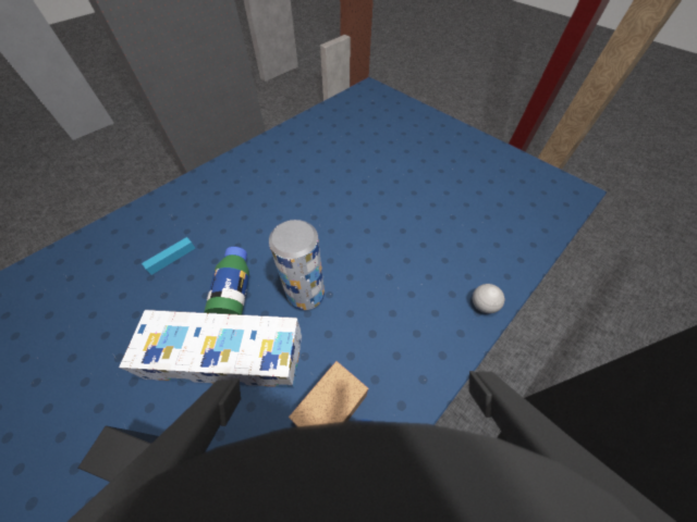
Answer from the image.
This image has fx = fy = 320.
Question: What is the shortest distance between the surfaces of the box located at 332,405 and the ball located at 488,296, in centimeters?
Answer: 18.6

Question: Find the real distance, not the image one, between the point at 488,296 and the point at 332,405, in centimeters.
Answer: 23.7

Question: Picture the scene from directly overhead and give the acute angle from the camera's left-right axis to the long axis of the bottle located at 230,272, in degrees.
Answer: 89

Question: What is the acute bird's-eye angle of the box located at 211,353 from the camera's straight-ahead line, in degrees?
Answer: 87

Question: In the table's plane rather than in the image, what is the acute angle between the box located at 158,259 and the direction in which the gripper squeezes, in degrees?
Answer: 42

